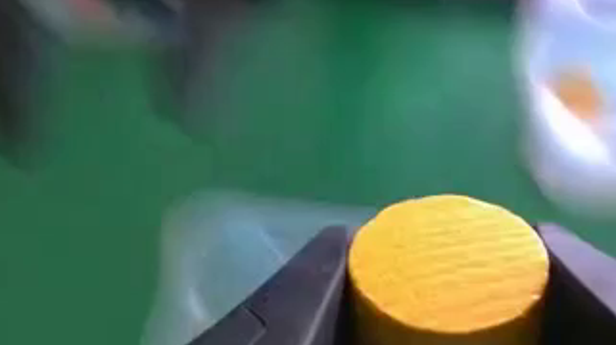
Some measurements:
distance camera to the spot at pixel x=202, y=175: 42.2 cm.
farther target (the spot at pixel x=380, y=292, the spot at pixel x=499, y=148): The spot at pixel x=499, y=148.
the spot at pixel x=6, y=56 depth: 21.0 cm.
